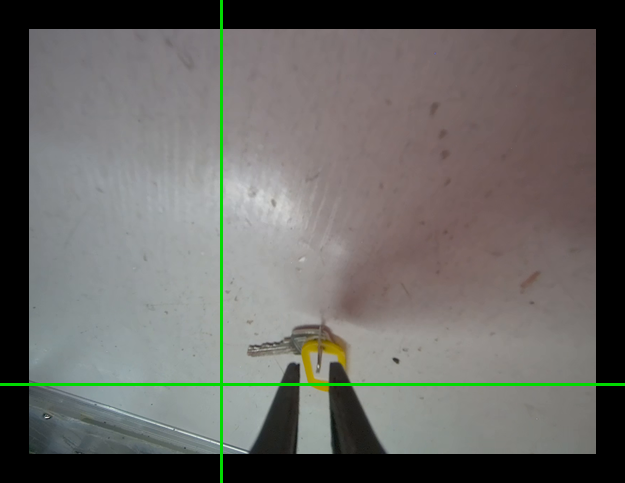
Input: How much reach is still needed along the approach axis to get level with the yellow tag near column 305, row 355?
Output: 23 millimeters
